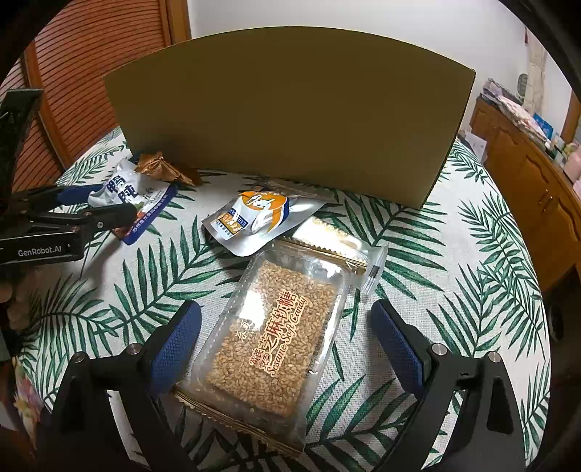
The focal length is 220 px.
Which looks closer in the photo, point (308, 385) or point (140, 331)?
point (308, 385)

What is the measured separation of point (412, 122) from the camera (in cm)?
10.8

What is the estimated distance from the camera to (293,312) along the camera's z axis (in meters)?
0.101

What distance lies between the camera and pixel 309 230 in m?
0.131

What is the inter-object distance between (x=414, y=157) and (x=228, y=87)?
0.136m

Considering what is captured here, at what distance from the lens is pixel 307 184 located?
0.178 m

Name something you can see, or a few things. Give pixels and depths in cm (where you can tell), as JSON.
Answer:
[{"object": "clear sesame candy pack", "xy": [275, 327]}, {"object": "gold-edged packet", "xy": [333, 236], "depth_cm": 12.9}]

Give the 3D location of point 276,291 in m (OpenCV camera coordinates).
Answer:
(-0.004, 0.024, 0.107)

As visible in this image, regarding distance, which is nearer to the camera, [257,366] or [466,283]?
[257,366]

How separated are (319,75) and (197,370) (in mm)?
172

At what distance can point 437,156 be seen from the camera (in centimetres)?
11.8

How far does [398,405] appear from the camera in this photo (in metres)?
0.080

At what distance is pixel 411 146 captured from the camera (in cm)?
12.1

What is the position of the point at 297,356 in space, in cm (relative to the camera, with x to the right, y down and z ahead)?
(0.6, 5.1, 9.0)

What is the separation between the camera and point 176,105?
142 millimetres

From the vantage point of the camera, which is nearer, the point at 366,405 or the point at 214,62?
the point at 366,405

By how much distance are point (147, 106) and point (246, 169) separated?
114 millimetres

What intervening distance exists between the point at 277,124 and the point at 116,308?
16.8 centimetres
